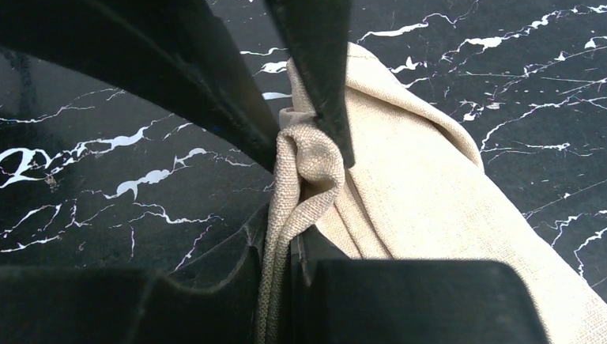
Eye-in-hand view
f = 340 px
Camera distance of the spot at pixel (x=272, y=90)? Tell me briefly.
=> Depth: 22.6cm.
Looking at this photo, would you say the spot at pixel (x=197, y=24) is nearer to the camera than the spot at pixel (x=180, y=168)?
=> yes
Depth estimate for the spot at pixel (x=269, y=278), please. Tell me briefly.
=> About 10.4cm from the camera.
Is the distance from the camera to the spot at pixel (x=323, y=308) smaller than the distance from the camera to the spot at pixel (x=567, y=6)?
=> yes
